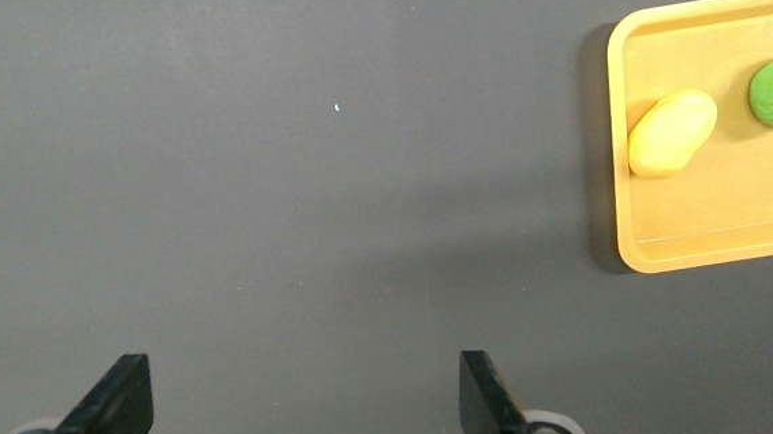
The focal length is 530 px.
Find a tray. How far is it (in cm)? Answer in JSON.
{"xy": [705, 216], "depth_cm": 55.0}
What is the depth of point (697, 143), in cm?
48.1
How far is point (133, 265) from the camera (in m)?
0.564
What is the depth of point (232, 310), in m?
0.574
